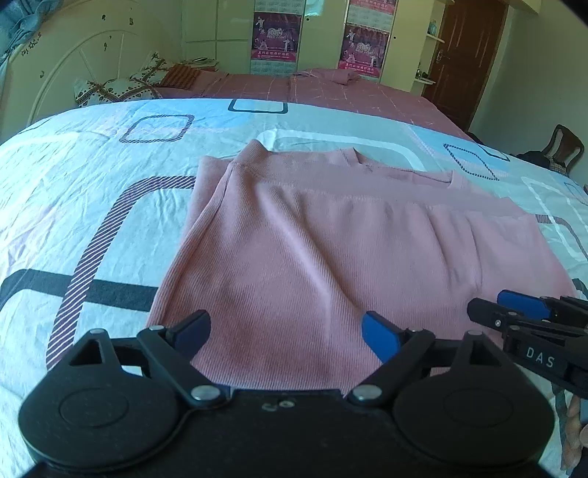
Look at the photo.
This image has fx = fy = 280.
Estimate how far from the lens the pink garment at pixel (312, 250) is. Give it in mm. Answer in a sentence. In camera coordinates, the pink garment at pixel (312, 250) has a depth of 216 millimetres.
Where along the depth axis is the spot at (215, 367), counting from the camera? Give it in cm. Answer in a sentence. The spot at (215, 367) has a depth from the camera of 15.7 centimetres.
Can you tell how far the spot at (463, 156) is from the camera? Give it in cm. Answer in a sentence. From where the picture was taken, the spot at (463, 156) is about 44.3 centimetres away.
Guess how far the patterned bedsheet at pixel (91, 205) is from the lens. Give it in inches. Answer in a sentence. Seen from the camera, the patterned bedsheet at pixel (91, 205) lies at a depth of 9.6 inches.
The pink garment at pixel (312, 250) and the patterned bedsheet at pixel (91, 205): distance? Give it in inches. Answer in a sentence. The 3D distance between the pink garment at pixel (312, 250) and the patterned bedsheet at pixel (91, 205) comes to 9.6 inches.
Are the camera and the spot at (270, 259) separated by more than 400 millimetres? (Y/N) N
